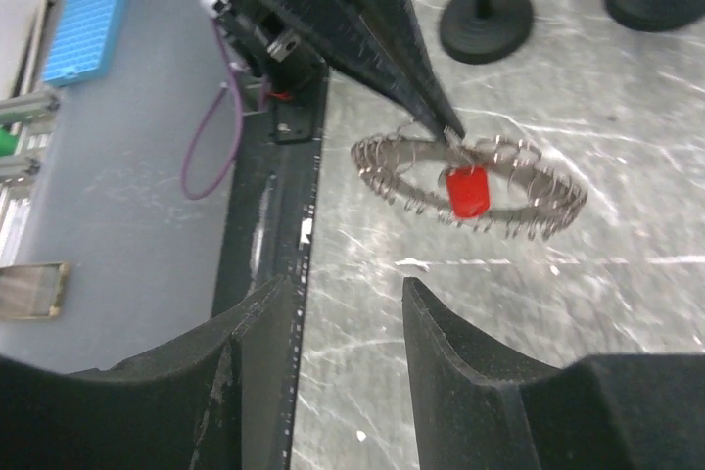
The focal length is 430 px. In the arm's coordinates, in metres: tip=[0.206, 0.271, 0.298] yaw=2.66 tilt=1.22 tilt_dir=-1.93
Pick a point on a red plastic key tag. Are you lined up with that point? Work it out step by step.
Red plastic key tag: at (467, 180)
Spot straight below the gripper: (449, 347)
Gap right in the picture ≈ 0.042 m
Gap up in the picture ≈ 0.067 m
Picture right, in the arm's axes = (cos(yaw), sin(yaw)) = (cos(2.66), sin(2.66)) = (-0.886, 0.463)
Picture up, in the arm's axes = (-sin(yaw), cos(yaw)) = (-0.463, -0.886)
Move = gap right × picture right + gap up × picture up = 0.042 × (-0.886, 0.463) + 0.067 × (-0.463, -0.886) = (-0.068, -0.040) m
Goal = tip + move = (0.206, 0.271) + (-0.068, -0.040) = (0.138, 0.231) m
Length of the move = √((-0.068)² + (-0.040)²) = 0.079 m
Lined up (within 0.02 m)? 0.079 ≥ 0.02, so no
